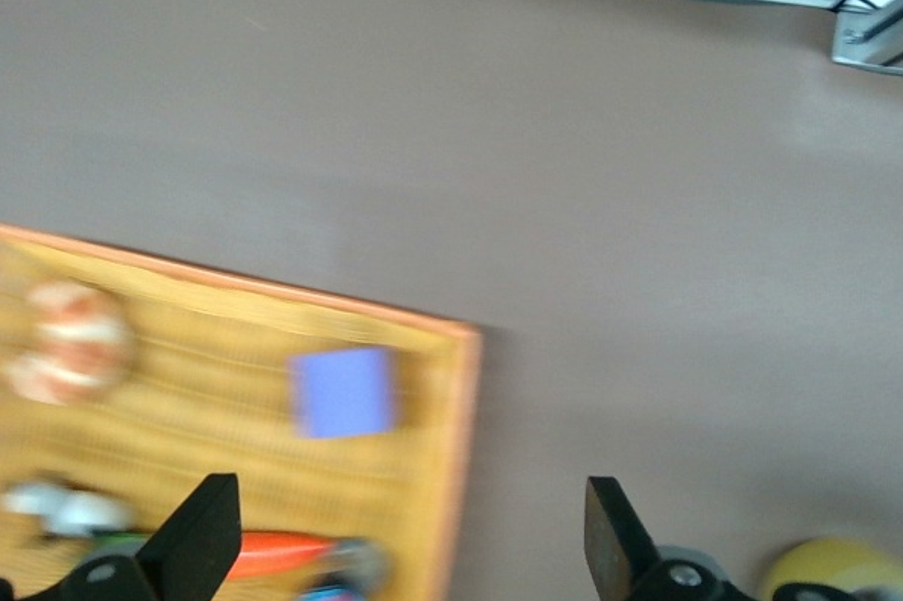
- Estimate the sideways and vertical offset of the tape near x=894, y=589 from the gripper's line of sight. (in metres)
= right by 0.327 and down by 0.174
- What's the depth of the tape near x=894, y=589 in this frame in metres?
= 0.417
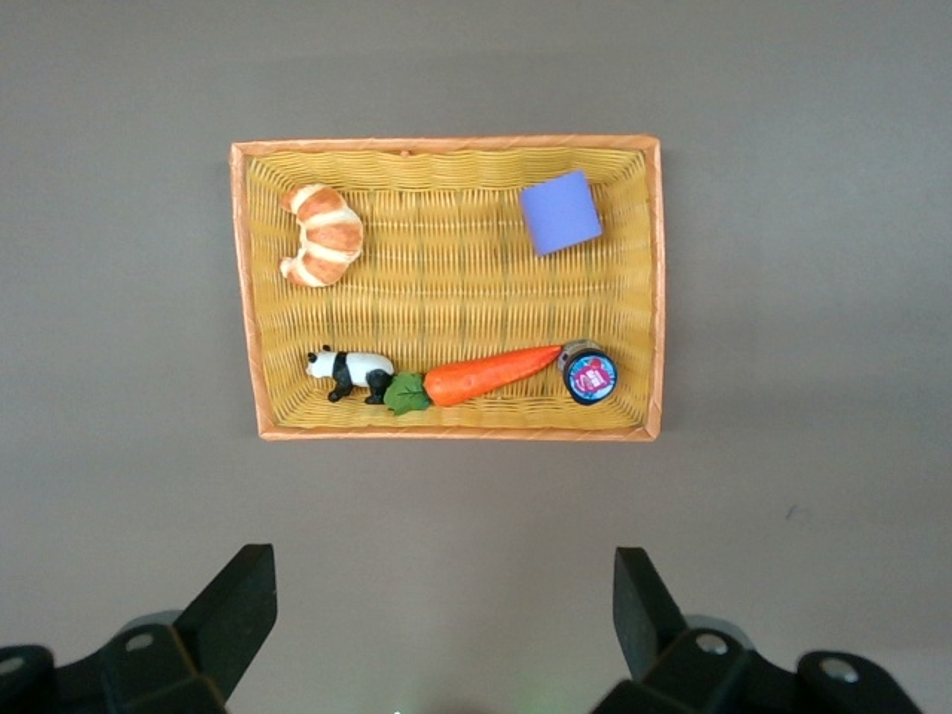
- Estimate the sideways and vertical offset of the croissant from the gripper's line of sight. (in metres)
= left by 0.132 and up by 0.155
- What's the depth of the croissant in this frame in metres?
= 0.549
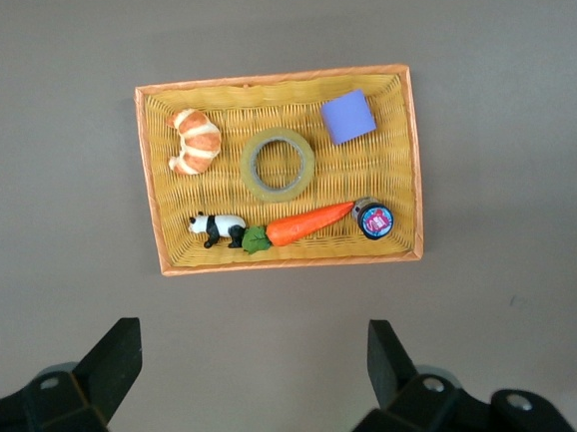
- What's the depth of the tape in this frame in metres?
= 0.582
